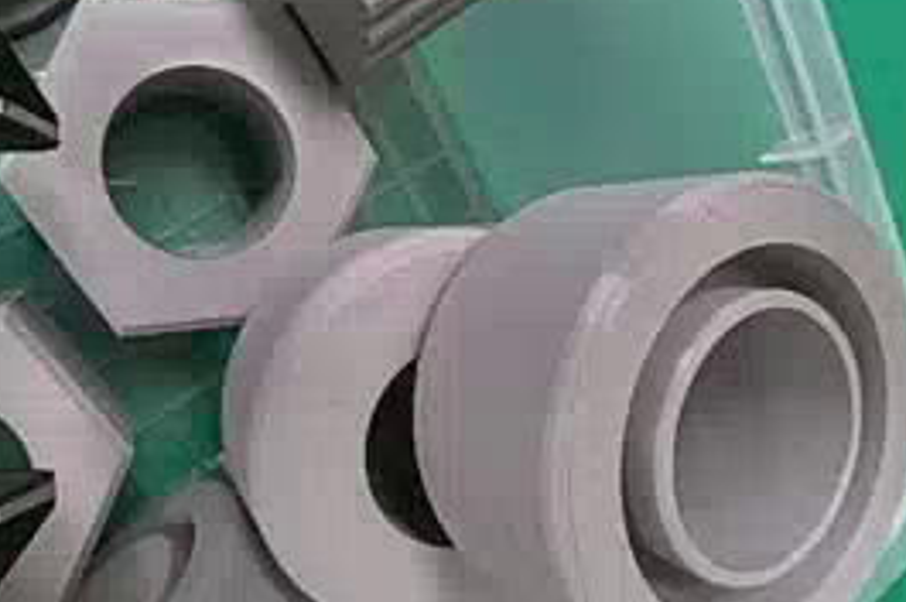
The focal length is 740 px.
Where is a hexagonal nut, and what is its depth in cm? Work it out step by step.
Position in the image: (206, 49)
Opposite edges: (52, 244), (310, 46)
Size in pixels = √((310 − 52)² + (244 − 46)²) = 325 px
Actual size ≈ 8.6 cm
Depth = focal length × actual size / size in pixels = 740 × 8.6 / 325 = 19.6 cm
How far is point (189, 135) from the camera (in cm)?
24.6
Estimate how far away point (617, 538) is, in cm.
12.2
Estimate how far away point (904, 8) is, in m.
0.347
